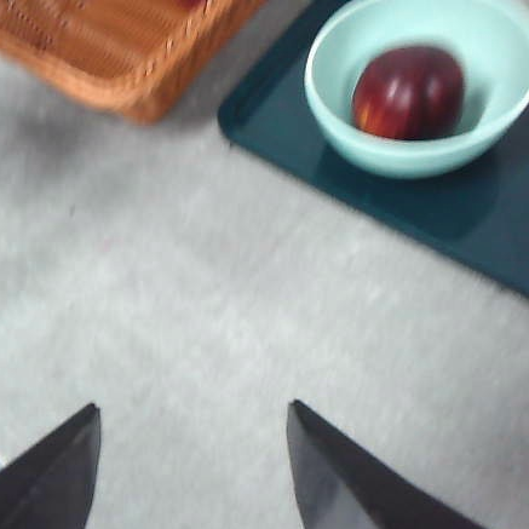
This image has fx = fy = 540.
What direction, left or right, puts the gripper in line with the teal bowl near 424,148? Right
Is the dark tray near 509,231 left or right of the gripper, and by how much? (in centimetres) 17.6cm to the right
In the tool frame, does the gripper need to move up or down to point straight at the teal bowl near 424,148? Up
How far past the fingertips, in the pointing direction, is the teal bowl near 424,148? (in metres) Approx. 0.190m
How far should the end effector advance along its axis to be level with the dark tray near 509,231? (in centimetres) Approx. 19.1cm
